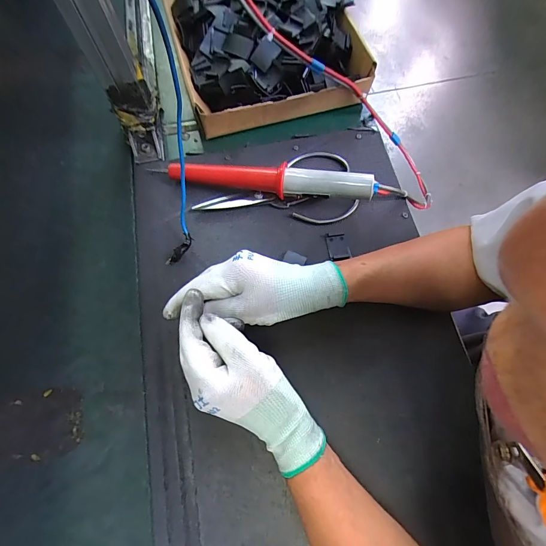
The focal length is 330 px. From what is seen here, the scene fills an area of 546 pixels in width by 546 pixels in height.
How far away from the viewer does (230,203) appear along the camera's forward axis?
1.360ft

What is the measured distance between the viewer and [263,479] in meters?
0.320

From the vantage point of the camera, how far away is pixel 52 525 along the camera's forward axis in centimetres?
31.2

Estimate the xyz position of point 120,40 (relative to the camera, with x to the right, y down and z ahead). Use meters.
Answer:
(-0.163, -0.249, 0.357)

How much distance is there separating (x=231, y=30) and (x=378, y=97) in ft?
4.621

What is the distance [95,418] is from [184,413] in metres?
0.093

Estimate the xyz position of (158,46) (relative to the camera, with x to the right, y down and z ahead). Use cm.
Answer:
(-18.3, -36.3, 53.5)

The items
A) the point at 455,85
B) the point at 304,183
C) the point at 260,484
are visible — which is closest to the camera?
the point at 260,484

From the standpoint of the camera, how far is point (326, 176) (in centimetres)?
38.9

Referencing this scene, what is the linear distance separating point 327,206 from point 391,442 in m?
0.270

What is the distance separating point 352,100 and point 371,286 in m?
0.292

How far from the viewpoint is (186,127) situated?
0.484 meters

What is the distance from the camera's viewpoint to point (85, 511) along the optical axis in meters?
0.314

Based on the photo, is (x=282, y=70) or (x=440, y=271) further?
(x=282, y=70)

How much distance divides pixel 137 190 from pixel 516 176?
1709mm

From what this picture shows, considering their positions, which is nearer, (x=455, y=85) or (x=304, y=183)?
(x=304, y=183)

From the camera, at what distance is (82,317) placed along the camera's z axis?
0.382 meters

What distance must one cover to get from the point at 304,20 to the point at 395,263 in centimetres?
37.9

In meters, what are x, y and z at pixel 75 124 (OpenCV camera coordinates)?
(-0.291, -0.220, 0.492)

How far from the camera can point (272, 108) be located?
0.432 meters

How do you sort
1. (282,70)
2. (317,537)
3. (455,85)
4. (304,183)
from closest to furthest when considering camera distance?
(317,537), (304,183), (282,70), (455,85)

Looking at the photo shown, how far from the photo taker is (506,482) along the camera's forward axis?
0.728 feet

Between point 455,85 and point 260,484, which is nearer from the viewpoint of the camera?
point 260,484
